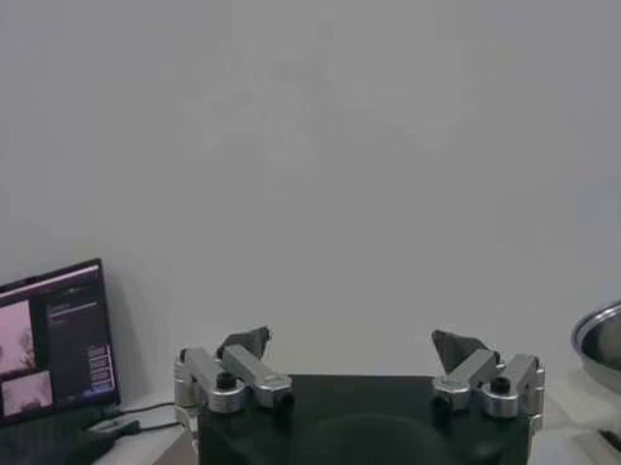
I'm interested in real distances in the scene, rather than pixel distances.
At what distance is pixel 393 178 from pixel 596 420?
43.2 cm

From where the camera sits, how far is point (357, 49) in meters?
0.67

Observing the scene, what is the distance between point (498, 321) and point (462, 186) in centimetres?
21.8

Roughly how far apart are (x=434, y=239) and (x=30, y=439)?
2.304 feet

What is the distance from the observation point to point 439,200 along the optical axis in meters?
0.65

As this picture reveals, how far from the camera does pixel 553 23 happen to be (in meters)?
0.60

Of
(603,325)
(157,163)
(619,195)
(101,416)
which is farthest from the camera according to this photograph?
(157,163)

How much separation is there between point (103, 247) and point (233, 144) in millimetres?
300

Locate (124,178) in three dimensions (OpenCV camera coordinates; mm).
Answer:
(-328, -95, 755)

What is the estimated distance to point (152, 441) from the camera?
20.07 inches

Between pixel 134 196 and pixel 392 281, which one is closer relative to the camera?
pixel 392 281

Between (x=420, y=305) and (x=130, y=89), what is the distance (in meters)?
0.62

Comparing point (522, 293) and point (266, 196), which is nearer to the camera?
point (522, 293)

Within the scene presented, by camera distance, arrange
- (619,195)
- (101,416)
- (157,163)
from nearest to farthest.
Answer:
(619,195) → (101,416) → (157,163)

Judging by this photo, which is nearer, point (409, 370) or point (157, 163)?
point (409, 370)

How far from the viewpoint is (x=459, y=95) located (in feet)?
2.09

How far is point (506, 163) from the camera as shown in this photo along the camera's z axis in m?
0.62

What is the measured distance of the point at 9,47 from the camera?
79.6 cm

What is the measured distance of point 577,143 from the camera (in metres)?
0.60

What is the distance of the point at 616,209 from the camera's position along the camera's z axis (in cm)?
58.4

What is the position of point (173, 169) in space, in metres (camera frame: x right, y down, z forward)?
(-0.236, -0.108, 0.736)

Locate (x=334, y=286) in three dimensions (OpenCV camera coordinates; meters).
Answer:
(0.040, 0.088, 0.680)

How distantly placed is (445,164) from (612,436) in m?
0.42
